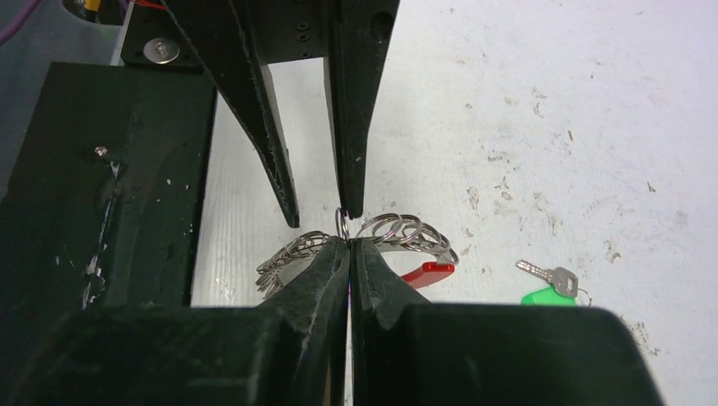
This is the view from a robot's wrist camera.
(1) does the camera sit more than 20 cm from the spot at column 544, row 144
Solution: Yep.
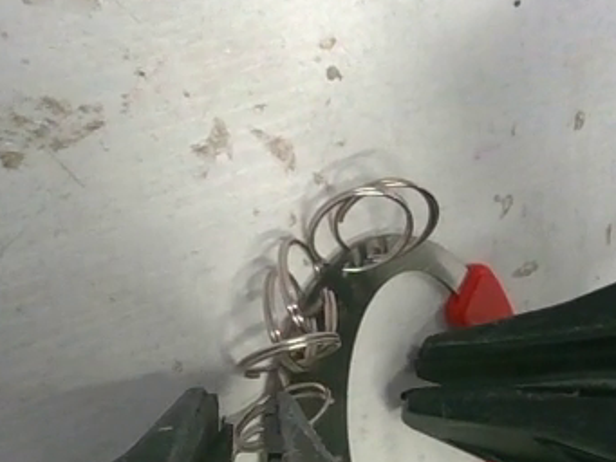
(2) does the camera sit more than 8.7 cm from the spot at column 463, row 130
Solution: Yep.
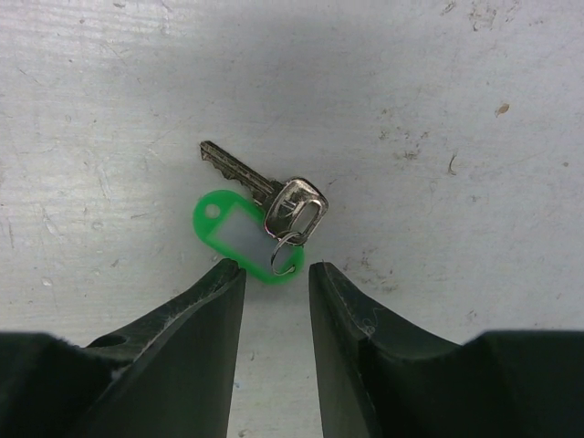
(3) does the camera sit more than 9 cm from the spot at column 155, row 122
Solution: Yep.
